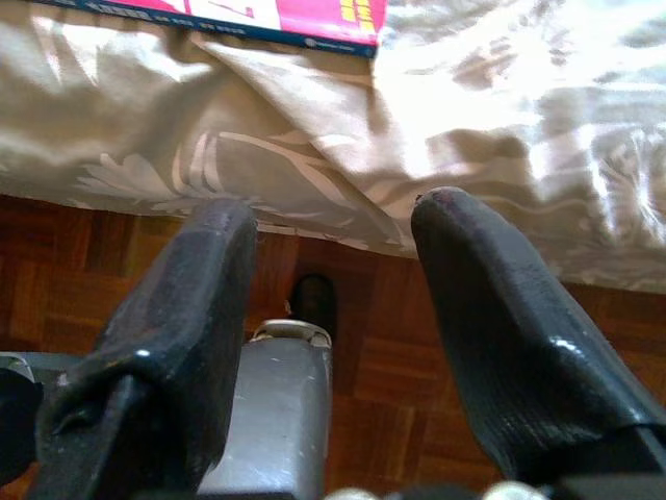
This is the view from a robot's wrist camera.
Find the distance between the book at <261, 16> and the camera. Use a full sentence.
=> From where the picture was taken, the book at <261, 16> is about 21.4cm away.
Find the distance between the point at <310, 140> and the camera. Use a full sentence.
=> From where the picture was taken, the point at <310, 140> is about 23.4cm away.
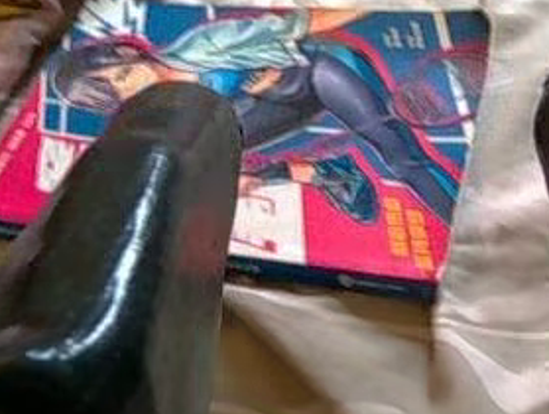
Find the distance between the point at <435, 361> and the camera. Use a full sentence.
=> From where the picture was taken, the point at <435, 361> is about 26.0cm away.
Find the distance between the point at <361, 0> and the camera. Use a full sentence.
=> From where the picture was taken, the point at <361, 0> is about 40.4cm away.
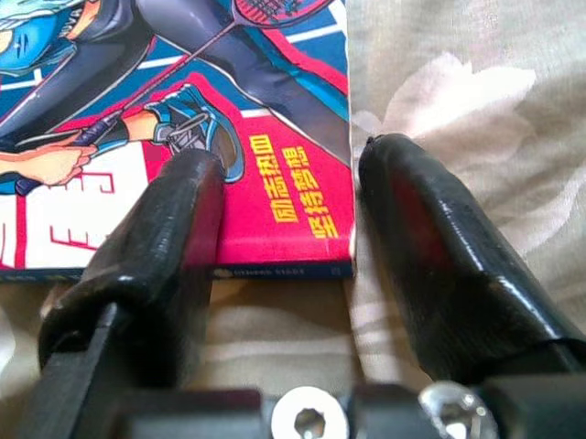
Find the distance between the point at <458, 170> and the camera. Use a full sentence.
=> From where the picture was taken, the point at <458, 170> is about 9.6cm away.
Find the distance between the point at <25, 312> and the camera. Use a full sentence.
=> From where the picture was taken, the point at <25, 312> is about 10.7cm away.
